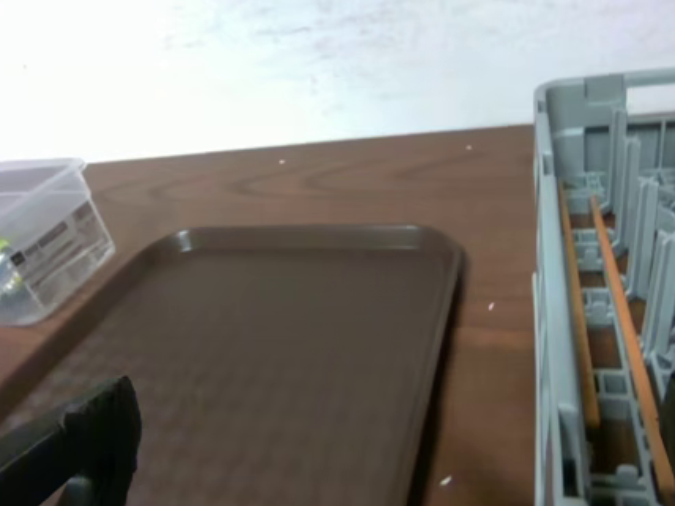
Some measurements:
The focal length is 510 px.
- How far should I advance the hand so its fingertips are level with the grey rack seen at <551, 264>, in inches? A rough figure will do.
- Close to 5 in.
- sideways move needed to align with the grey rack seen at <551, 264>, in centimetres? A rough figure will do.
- It's 6 cm right.
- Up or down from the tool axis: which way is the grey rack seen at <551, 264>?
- It's down.
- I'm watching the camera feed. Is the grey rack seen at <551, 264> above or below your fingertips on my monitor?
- In the picture, the grey rack seen at <551, 264> is above the fingertips.
